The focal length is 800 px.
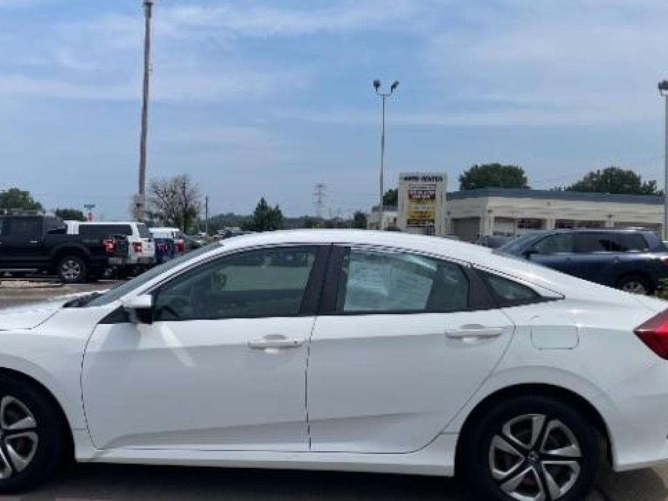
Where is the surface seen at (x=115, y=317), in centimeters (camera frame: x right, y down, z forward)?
(-128, 39, 464)

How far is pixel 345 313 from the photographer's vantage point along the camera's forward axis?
4.61m

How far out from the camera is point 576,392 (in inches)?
176

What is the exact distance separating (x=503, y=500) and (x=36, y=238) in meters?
19.3

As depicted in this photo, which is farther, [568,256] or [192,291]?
[568,256]

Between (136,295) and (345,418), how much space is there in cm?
140

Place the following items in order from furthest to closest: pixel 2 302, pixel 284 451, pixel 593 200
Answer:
pixel 593 200 → pixel 2 302 → pixel 284 451

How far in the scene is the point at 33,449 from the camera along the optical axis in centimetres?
459

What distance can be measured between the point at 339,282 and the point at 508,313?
976 millimetres

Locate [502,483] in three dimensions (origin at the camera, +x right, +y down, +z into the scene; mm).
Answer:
(940, 1303, 4513)

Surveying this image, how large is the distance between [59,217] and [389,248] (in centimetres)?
2019

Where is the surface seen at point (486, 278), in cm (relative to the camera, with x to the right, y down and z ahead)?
(89, 16, 470)

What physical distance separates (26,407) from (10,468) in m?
0.38

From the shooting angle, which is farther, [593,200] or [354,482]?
[593,200]

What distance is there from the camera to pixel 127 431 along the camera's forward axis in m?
4.55

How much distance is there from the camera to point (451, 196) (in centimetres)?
7628

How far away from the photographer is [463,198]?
72415 mm

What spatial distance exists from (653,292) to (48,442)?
14.1 metres

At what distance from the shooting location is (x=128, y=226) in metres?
22.6

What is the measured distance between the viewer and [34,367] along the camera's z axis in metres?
4.54

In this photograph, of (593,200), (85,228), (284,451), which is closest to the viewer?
(284,451)

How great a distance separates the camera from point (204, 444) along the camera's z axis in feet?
14.9

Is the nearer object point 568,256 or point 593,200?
point 568,256
